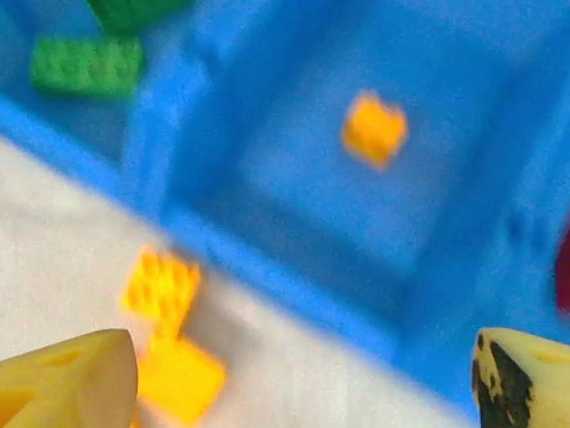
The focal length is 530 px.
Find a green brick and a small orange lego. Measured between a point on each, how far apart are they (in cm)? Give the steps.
Green brick: at (128, 3), depth ≈ 33.6 cm
Small orange lego: at (374, 127), depth ≈ 30.4 cm
Difference across the image ≈ 17.1 cm
Depth difference = 33.6 − 30.4 = 3.2 cm
Straight-line distance = √(difference across the image² + depth difference²) = √(17.1² + 3.2²) = 17.4 cm
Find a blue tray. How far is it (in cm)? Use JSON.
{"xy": [558, 66], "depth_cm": 26.1}
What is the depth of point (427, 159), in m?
0.332
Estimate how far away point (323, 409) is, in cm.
28.2
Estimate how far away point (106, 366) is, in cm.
8.0
